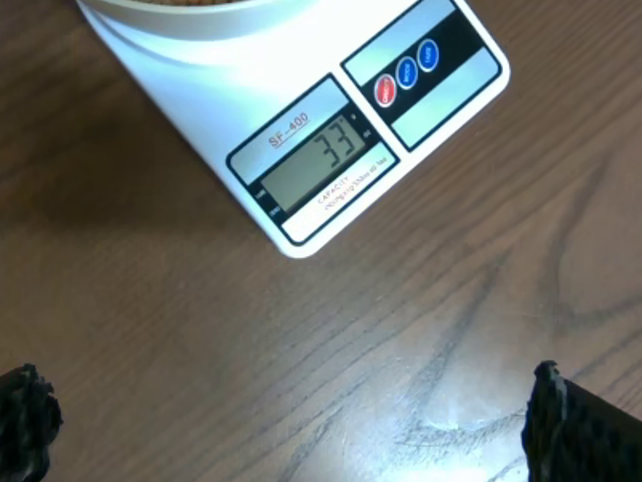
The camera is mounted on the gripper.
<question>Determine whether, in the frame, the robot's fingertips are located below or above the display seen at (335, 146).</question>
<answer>below</answer>
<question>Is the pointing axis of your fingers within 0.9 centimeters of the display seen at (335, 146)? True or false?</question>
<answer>false</answer>
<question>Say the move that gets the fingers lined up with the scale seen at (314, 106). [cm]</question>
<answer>0.9 centimeters to the right and 1.1 centimeters up</answer>
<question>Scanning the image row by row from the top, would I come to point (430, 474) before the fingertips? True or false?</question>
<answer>false</answer>
